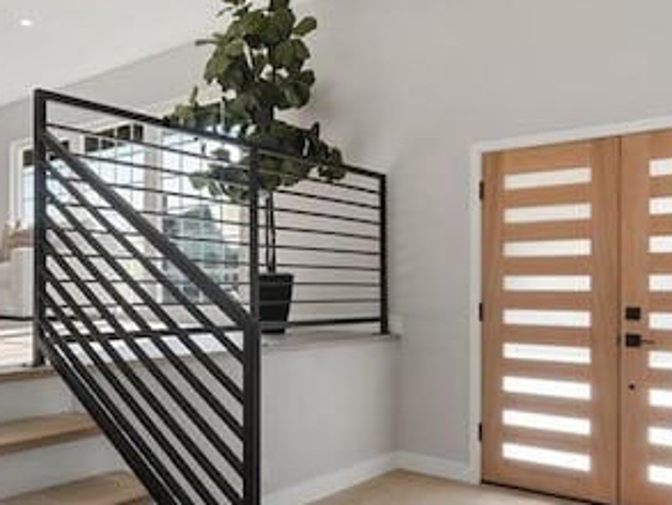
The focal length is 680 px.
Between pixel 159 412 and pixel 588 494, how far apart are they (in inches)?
106

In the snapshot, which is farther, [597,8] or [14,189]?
[14,189]

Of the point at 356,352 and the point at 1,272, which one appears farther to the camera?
the point at 1,272

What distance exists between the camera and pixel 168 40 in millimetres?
5908

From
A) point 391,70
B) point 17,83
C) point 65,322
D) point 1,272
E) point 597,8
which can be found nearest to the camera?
point 65,322

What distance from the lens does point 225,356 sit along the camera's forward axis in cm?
306

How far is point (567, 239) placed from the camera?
13.0 feet

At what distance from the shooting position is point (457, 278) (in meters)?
4.32

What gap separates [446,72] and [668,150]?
55.0 inches

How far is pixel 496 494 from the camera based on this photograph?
13.0 feet

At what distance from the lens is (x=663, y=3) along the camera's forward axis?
376cm

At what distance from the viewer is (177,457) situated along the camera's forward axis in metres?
2.00

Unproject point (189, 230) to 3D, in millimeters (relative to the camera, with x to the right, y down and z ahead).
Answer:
(-1326, -188, 5919)

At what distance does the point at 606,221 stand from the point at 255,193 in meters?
1.92

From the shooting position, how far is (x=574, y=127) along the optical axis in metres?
3.96

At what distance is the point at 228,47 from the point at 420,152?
1410 millimetres

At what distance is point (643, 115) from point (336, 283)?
6.55 ft

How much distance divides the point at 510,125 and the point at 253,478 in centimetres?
297

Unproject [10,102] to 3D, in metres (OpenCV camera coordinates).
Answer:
(-3.96, -1.81, 7.88)

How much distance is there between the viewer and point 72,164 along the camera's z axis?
2.33 meters

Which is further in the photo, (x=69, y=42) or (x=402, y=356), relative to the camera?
(x=69, y=42)

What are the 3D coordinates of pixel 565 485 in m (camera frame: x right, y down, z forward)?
(1.25, 1.30, 3.88)

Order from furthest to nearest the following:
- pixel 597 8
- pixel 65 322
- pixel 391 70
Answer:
pixel 391 70 → pixel 597 8 → pixel 65 322
